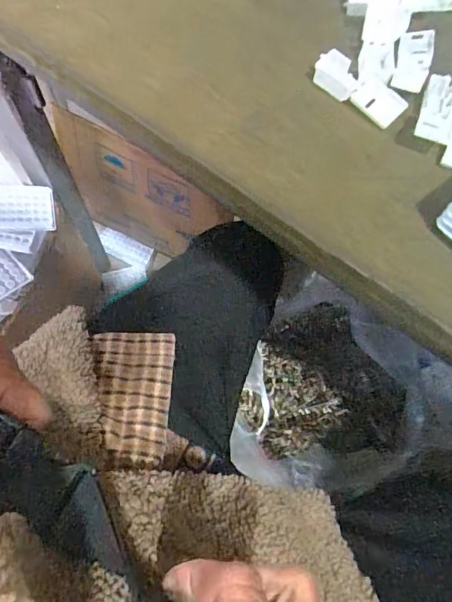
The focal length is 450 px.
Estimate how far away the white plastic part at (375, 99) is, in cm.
26.0
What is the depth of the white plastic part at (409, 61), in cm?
27.0
